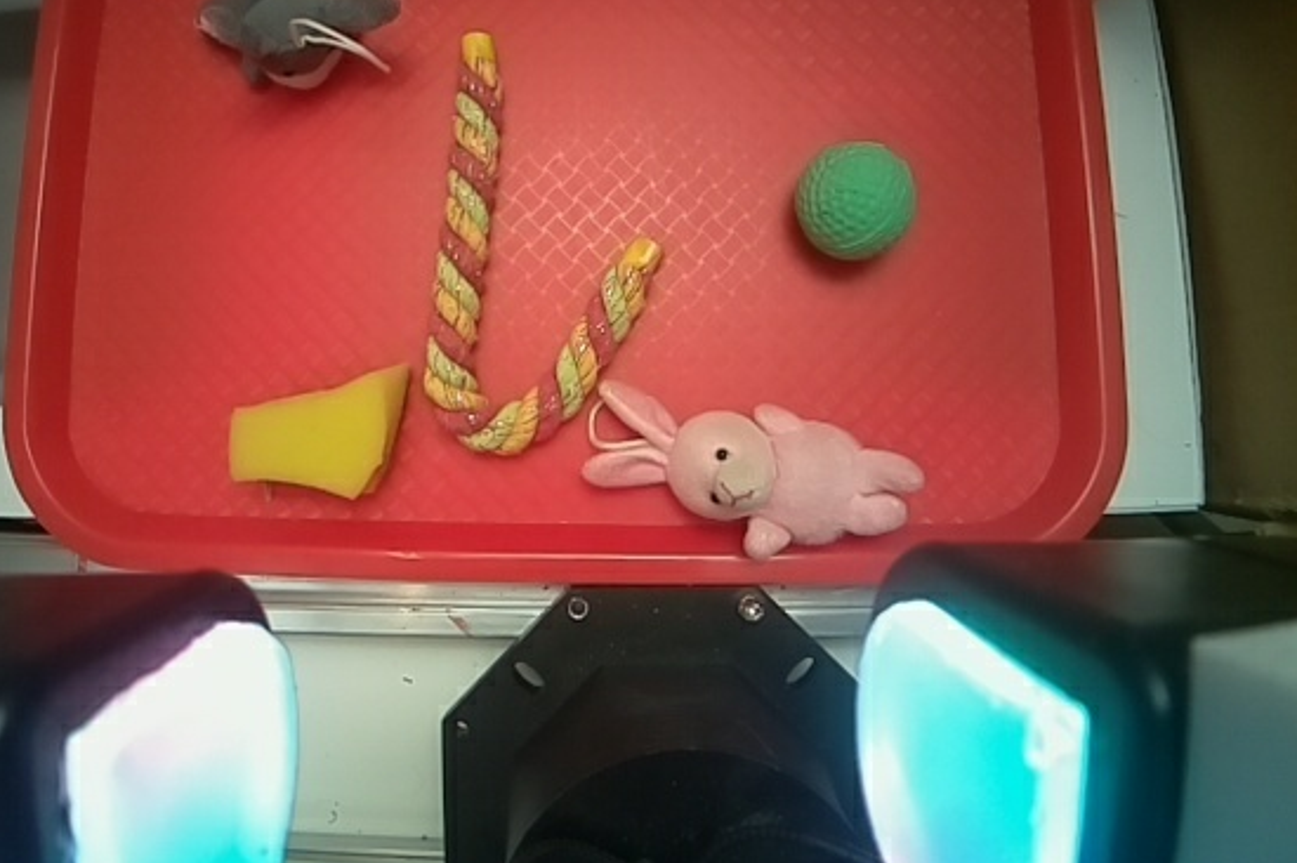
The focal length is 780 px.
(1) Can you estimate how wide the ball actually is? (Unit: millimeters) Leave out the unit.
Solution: 41
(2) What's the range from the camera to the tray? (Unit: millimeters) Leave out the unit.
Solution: 303
